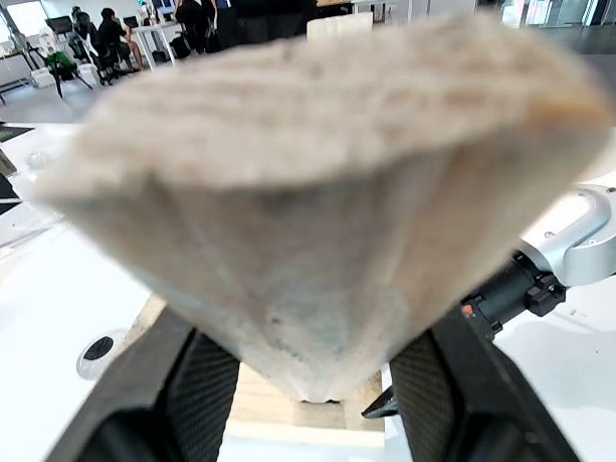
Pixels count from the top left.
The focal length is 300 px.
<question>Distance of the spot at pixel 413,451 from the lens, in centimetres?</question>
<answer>6.8 centimetres</answer>
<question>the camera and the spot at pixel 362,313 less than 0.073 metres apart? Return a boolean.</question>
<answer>true</answer>
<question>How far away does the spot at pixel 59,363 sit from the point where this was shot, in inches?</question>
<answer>10.6 inches</answer>
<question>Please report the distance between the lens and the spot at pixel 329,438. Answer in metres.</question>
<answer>0.198 metres</answer>
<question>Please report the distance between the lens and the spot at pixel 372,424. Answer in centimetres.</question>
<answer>20.0 centimetres</answer>
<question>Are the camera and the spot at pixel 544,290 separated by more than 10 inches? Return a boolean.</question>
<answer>false</answer>
